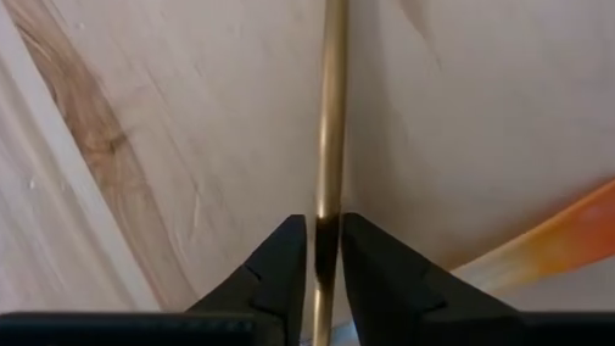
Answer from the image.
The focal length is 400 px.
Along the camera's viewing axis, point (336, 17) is 4.0 inches out.
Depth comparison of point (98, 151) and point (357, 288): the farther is point (98, 151).
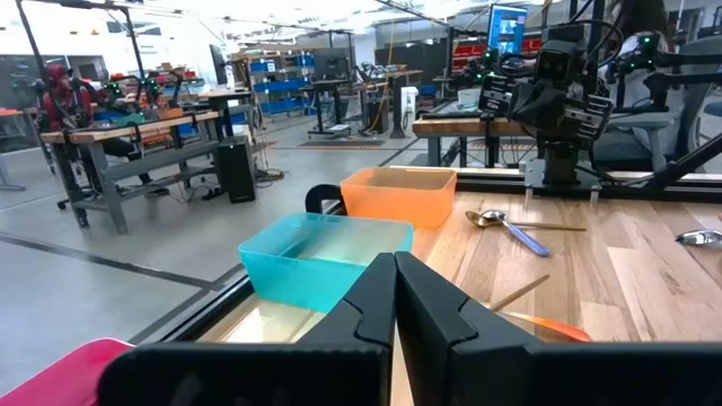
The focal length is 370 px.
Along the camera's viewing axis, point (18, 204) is 158.3 inches out.
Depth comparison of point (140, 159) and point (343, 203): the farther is point (140, 159).
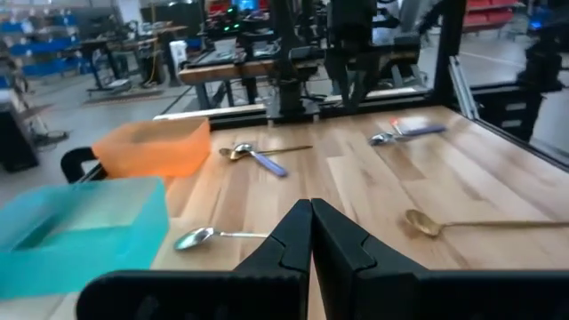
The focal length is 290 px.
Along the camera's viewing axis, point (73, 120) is 151.7 inches out.
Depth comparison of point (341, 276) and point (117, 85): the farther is point (117, 85).
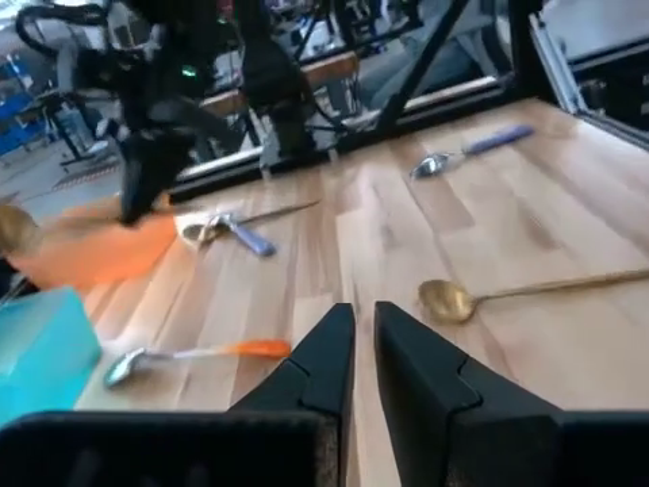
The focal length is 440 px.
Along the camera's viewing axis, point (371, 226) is 18.1 inches out.
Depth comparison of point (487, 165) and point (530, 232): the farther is point (487, 165).
